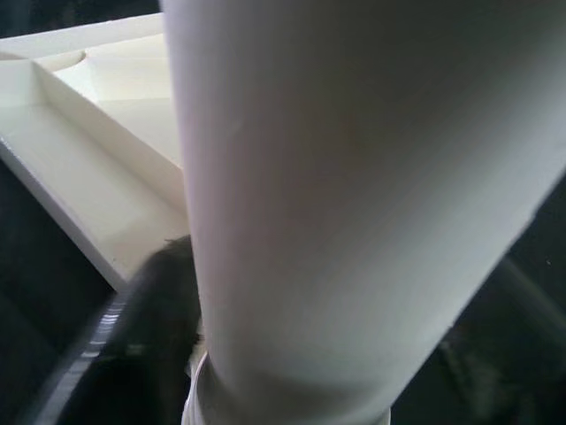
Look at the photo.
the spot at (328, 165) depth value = 46 mm
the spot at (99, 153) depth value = 229 mm
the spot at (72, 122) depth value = 256 mm
